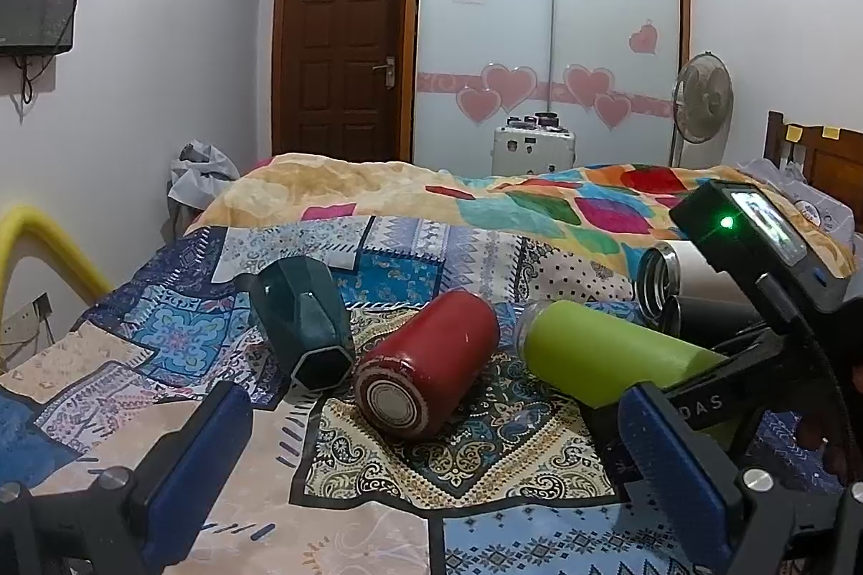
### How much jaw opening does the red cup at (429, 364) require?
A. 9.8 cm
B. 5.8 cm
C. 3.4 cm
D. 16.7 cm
B.

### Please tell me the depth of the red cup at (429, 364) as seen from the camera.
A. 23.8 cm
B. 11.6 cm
A.

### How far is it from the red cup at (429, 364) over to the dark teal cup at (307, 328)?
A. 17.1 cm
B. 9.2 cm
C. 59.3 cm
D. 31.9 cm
B.

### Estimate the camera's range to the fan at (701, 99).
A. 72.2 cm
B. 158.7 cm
B.

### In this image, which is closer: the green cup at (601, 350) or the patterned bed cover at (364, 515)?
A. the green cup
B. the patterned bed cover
B.

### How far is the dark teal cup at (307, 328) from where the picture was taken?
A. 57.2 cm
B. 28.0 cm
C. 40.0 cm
B.

